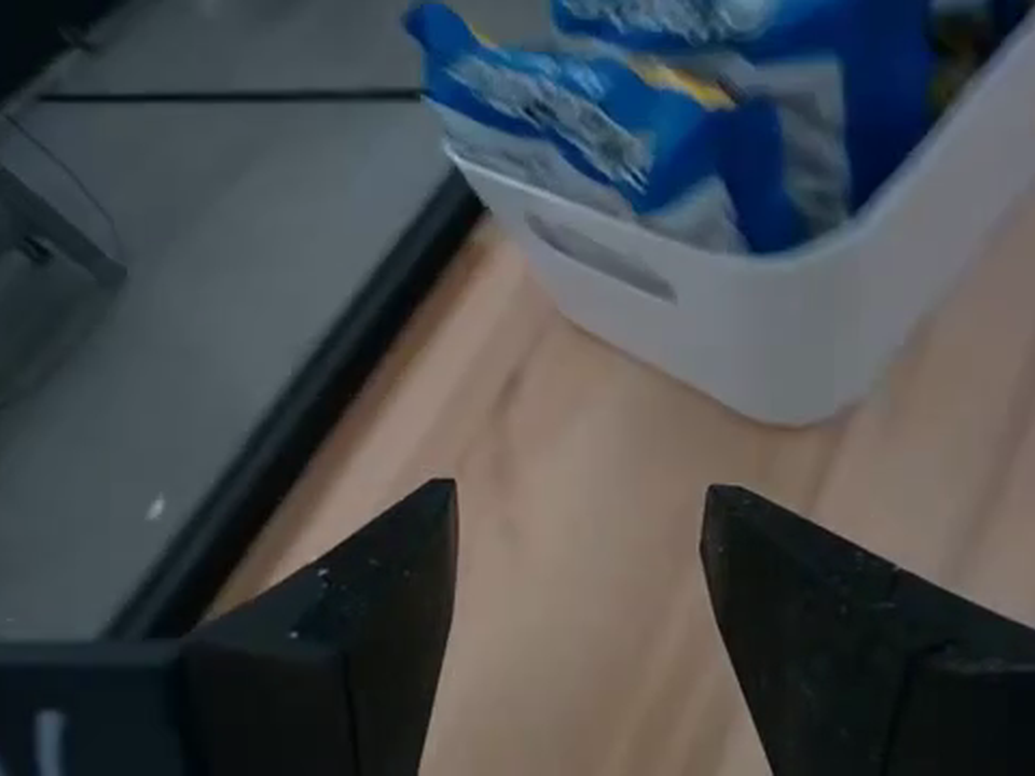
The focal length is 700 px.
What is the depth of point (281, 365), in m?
1.661
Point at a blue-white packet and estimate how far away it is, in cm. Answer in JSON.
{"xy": [602, 130], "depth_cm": 17.4}
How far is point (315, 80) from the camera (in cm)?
248.4
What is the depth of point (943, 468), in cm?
18.8
